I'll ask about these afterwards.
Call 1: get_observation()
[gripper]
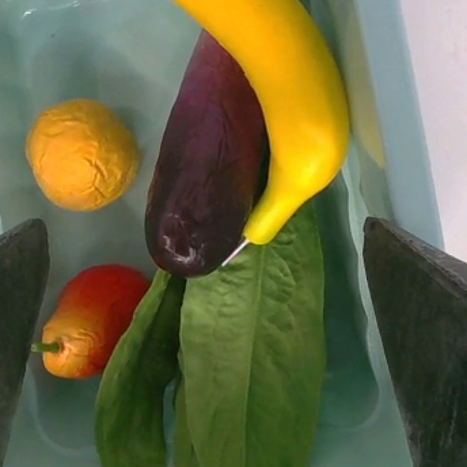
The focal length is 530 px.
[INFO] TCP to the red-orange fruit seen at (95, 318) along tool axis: 30 millimeters
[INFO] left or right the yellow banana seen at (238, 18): right
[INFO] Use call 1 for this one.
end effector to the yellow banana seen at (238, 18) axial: 91 millimeters
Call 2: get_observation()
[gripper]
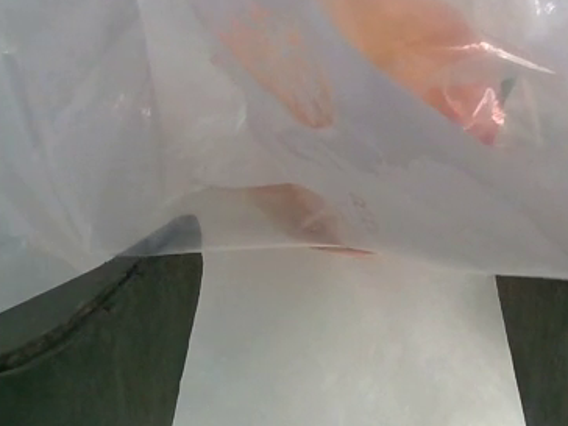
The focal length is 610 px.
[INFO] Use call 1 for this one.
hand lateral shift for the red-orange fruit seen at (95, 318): 56 millimeters to the left
